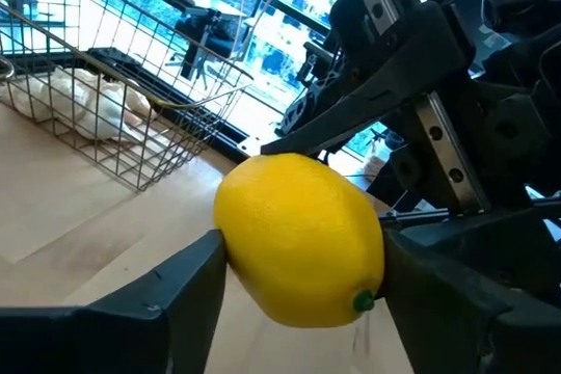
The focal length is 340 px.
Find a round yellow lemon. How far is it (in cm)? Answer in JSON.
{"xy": [301, 239], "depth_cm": 9.2}
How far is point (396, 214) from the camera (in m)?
0.477
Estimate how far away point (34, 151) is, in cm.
34.9
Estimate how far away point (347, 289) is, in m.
0.090
